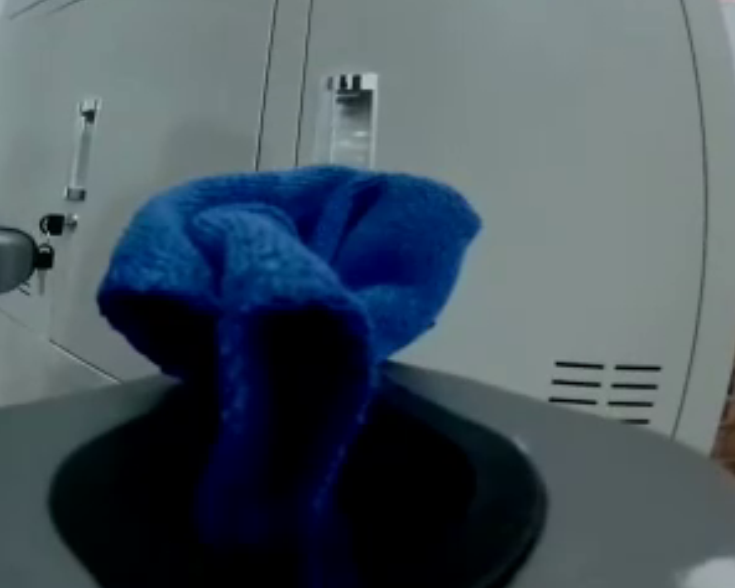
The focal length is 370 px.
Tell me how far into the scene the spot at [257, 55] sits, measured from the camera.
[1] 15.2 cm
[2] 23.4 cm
[2] 23.4 cm

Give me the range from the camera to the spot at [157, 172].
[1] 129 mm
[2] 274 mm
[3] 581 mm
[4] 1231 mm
[2] 274 mm

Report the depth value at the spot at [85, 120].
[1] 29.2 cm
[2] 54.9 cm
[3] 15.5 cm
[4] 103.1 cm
[1] 29.2 cm

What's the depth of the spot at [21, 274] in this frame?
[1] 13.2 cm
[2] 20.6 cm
[1] 13.2 cm

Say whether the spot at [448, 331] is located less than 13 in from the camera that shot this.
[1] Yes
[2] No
[1] Yes

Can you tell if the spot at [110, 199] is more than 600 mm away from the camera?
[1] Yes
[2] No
[2] No

